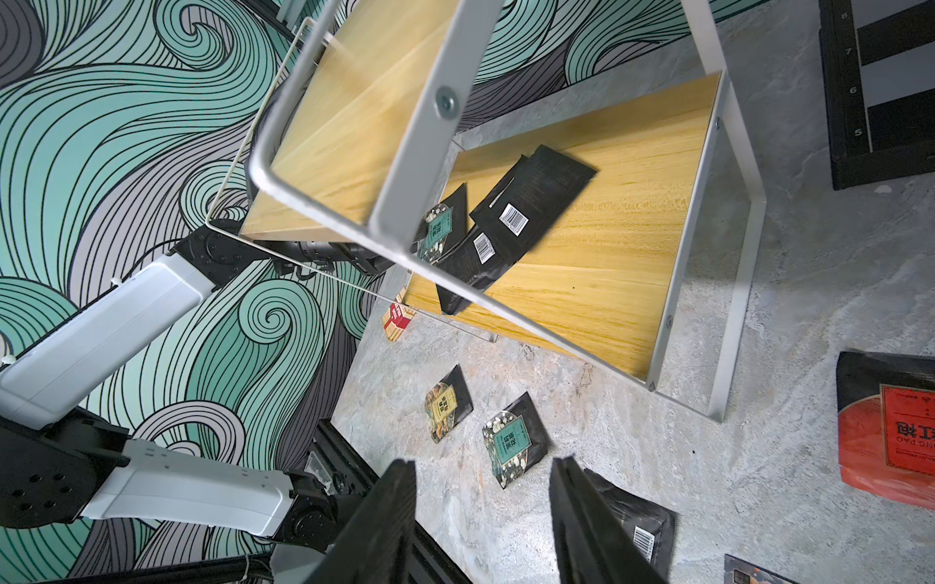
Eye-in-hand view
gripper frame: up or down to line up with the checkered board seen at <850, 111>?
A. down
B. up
B
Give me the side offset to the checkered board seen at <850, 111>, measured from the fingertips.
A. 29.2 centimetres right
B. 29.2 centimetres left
A
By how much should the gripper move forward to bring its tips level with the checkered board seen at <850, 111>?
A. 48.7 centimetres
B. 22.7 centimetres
B
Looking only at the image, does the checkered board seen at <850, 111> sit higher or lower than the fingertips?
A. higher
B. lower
A
